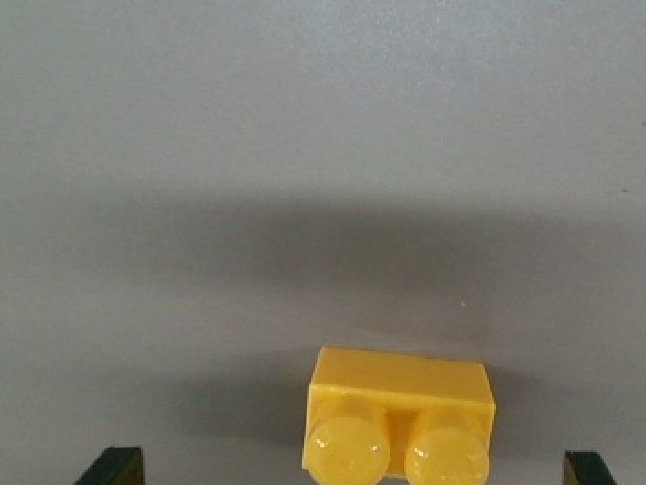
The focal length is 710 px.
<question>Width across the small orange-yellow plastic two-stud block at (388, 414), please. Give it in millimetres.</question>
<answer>~61 mm</answer>
